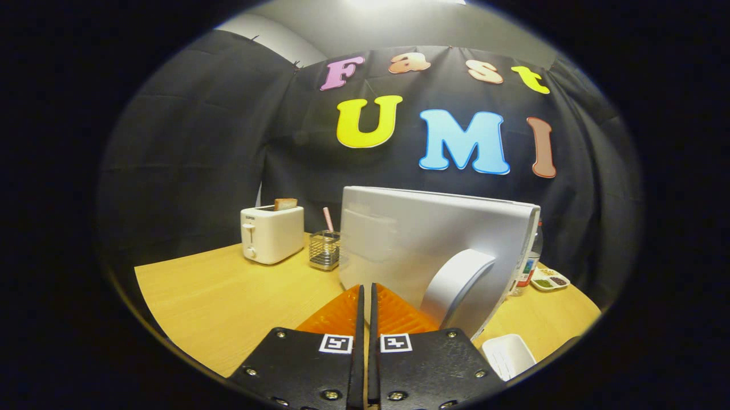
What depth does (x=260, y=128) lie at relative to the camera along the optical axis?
2.677 ft

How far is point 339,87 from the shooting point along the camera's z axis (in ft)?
2.559

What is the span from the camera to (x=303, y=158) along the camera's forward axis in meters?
0.826

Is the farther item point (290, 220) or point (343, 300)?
point (290, 220)

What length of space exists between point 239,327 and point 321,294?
192 mm

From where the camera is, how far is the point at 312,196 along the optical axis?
829 millimetres

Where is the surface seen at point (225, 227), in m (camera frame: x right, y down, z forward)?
(-0.713, 0.085, 0.723)

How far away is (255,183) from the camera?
873 mm

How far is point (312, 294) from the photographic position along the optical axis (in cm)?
34.2

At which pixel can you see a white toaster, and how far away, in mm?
(272, 233), 437 mm

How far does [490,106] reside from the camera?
522 millimetres

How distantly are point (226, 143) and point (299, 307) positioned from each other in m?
0.891

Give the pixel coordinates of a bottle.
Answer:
[528, 268]

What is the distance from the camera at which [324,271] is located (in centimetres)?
45.1

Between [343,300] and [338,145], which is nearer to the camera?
[343,300]

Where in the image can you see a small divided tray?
(550, 279)

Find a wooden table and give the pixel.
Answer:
(227,302)

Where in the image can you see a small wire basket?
(325,251)

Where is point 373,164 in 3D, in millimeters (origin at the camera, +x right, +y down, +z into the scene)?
(15, -217, 719)

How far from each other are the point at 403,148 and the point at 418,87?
0.375 meters

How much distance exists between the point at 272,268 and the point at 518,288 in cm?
61.8

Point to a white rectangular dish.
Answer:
(509, 354)

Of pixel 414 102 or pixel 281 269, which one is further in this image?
pixel 414 102
